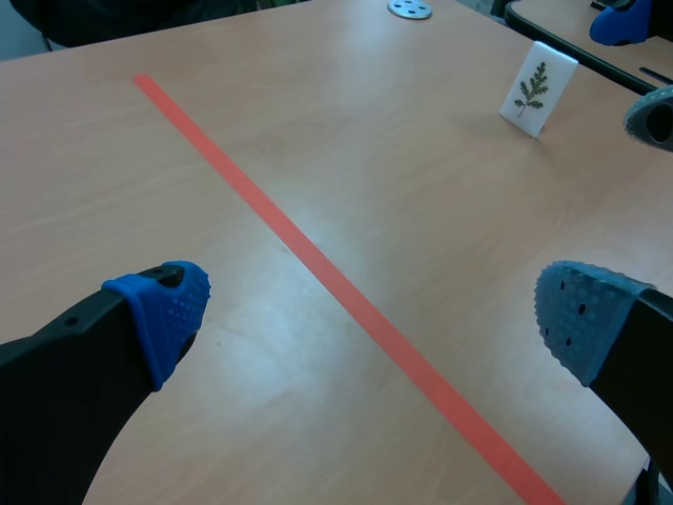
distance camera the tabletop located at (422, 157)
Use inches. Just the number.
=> 16.6
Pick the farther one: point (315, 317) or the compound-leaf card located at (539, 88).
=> compound-leaf card located at (539, 88)
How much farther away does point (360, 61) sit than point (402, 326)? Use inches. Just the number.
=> 8.3
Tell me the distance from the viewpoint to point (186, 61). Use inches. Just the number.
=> 18.7
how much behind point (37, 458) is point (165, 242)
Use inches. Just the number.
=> 10.3
